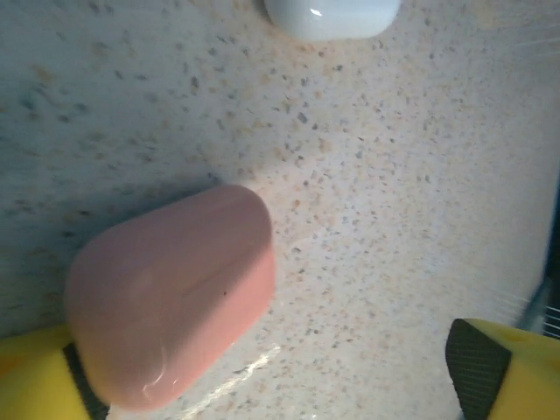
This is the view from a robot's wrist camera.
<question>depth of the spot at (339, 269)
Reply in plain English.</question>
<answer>16.1 centimetres from the camera.</answer>
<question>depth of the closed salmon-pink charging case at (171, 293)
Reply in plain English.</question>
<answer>7.3 centimetres from the camera.</answer>
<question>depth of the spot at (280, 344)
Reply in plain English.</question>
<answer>14.3 centimetres from the camera.</answer>
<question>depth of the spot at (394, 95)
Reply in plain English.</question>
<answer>16.5 centimetres from the camera.</answer>
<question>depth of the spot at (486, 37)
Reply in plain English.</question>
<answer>22.4 centimetres from the camera.</answer>
